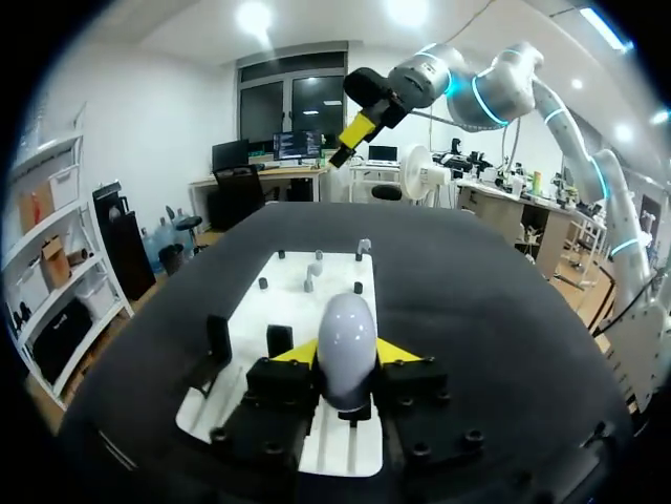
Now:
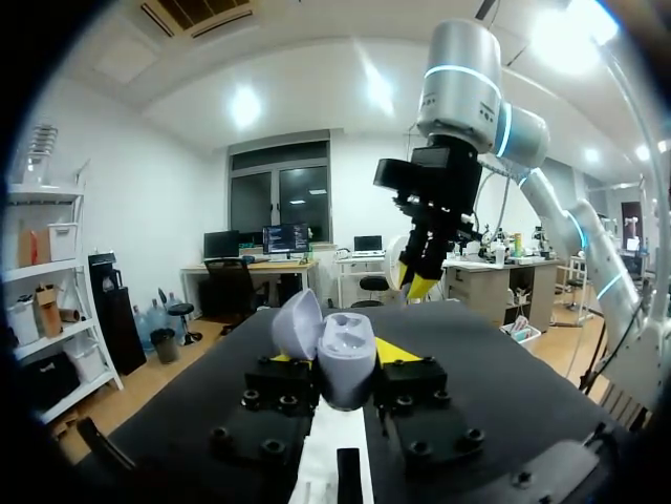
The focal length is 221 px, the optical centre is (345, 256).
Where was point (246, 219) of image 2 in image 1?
[257, 127]
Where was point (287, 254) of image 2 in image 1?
[299, 160]
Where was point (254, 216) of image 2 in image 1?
[264, 124]
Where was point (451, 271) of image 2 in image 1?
[465, 191]
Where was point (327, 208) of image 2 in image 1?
[342, 117]
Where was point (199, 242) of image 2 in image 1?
[207, 154]
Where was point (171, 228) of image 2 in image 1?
[177, 145]
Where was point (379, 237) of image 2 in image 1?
[394, 149]
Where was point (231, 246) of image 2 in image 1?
[240, 155]
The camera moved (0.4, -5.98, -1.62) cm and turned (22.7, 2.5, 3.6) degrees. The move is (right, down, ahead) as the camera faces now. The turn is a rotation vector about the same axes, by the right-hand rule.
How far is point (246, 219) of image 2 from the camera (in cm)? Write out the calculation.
Match in image 1: (257, 127)
Lens distortion: too large to triangulate
Depth by eye ≈ 312.6 cm
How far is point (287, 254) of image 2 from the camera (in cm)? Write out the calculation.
Match in image 1: (299, 160)
Lens distortion: too large to triangulate
Depth by eye ≈ 263.9 cm
